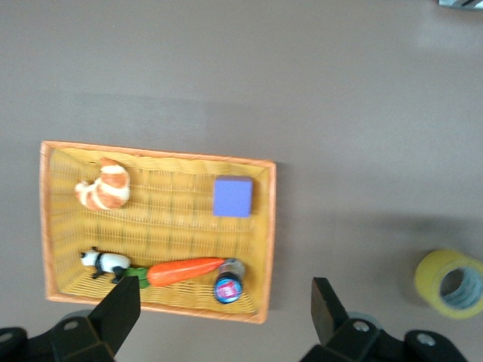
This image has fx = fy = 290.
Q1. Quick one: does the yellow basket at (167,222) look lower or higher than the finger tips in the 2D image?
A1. higher

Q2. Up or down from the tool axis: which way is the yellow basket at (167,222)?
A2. down

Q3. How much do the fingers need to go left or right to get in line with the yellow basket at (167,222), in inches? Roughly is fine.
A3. left by 5 in

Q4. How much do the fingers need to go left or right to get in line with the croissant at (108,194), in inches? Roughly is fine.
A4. left by 9 in

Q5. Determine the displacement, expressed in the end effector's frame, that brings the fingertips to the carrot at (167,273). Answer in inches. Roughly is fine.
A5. left by 5 in, down by 5 in and forward by 14 in

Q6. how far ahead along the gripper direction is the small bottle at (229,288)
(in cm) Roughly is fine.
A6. 30 cm

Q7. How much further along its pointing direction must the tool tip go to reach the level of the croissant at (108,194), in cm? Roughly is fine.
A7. 34 cm

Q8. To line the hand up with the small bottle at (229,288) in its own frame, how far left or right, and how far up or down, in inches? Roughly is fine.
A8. left by 1 in and down by 5 in

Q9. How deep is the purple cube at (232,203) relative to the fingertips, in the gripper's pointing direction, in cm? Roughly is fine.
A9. 31 cm

